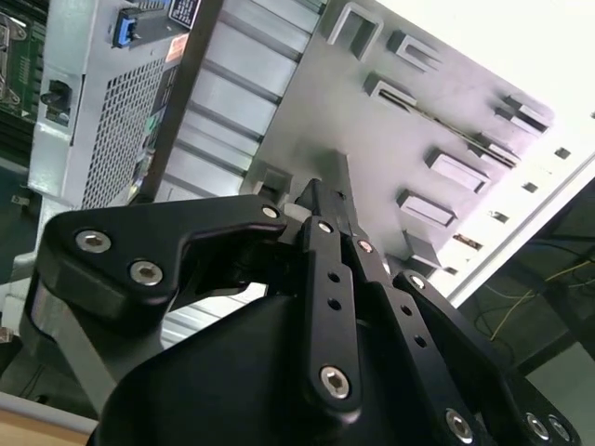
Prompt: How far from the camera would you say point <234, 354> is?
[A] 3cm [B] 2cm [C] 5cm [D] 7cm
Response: D

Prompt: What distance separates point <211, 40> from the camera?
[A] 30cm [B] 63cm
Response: A

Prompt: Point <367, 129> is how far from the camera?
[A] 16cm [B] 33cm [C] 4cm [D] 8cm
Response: B

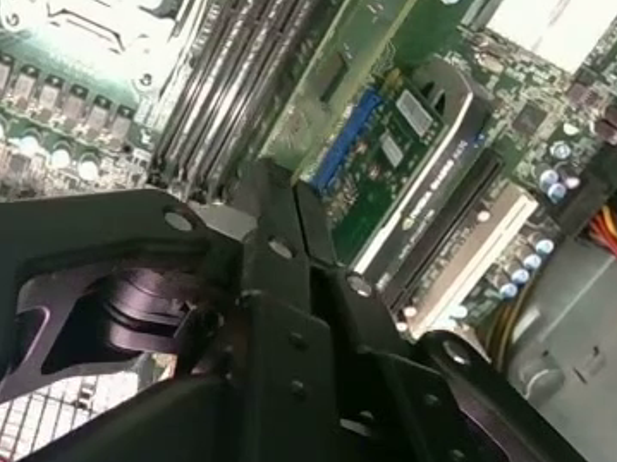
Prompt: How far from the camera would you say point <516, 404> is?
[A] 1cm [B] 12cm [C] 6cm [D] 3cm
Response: B

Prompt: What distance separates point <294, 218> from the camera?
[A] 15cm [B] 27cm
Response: A

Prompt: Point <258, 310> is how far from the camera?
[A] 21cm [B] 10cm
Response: B

